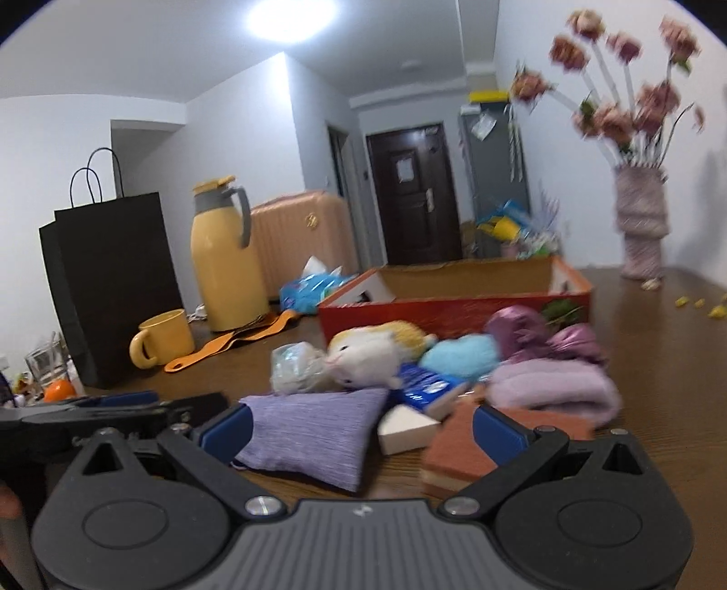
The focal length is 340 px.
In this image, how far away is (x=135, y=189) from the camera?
3276 millimetres

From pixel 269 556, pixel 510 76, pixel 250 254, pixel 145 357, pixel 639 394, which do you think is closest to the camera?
pixel 269 556

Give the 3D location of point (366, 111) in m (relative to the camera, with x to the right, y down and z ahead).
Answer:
(0.031, -3.195, 4.252)

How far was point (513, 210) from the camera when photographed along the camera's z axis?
2.384 metres

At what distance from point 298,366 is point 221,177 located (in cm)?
333.8

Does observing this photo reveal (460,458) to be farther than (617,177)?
No

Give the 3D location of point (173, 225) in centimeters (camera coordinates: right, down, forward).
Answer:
(-217.7, -116.5, 328.4)

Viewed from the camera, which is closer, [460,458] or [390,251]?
[460,458]

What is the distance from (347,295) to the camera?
1.610ft

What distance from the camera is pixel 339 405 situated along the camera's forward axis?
0.821 feet

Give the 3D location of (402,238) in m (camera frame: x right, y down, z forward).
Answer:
(0.556, -1.315, 4.830)

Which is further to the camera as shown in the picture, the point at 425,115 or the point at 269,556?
the point at 425,115

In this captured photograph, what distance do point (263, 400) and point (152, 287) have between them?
0.452 metres

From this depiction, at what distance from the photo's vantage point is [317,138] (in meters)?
3.045

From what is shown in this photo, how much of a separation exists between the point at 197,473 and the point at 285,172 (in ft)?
10.268

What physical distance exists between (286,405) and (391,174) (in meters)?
4.877

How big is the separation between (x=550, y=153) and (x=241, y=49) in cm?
268.3

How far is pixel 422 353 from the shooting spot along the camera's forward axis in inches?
13.57

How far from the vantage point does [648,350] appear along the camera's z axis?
287 millimetres

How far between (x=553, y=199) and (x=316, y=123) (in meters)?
2.464

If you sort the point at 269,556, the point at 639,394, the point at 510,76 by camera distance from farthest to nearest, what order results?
the point at 510,76
the point at 639,394
the point at 269,556

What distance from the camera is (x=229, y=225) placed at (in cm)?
60.7

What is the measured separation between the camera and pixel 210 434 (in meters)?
0.095
